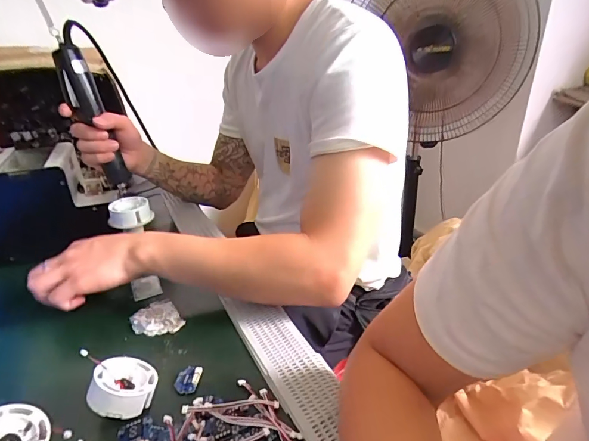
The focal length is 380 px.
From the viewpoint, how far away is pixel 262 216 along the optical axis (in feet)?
2.29

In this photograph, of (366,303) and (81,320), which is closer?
(81,320)

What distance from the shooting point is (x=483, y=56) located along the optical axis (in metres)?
1.03

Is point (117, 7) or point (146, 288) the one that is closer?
point (146, 288)

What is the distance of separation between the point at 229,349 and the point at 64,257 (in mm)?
220

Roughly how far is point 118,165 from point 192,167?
0.498ft

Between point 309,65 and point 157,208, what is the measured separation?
449 millimetres

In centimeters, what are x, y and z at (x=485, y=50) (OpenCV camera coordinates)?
(51.7, -46.1, 102.6)

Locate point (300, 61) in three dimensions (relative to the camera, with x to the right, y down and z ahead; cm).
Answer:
(0.8, -22.5, 53.5)

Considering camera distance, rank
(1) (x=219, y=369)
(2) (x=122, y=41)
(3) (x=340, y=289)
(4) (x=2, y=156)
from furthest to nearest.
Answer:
1. (2) (x=122, y=41)
2. (4) (x=2, y=156)
3. (3) (x=340, y=289)
4. (1) (x=219, y=369)

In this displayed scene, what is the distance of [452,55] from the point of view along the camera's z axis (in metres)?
1.02

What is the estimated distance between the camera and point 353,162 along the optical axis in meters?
0.43

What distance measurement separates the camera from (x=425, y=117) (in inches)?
40.75

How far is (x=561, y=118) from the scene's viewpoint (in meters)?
1.31

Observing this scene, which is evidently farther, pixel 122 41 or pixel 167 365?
pixel 122 41

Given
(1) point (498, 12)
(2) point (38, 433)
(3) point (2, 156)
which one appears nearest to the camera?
(2) point (38, 433)

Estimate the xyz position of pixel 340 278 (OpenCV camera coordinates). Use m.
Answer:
(0.050, 0.064, 0.414)

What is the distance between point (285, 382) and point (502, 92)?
1107mm

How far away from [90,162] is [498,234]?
55.2 centimetres

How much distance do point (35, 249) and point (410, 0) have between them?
979mm

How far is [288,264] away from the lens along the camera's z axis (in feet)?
1.35

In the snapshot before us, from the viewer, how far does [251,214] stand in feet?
4.24

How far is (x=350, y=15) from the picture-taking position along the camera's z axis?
456mm
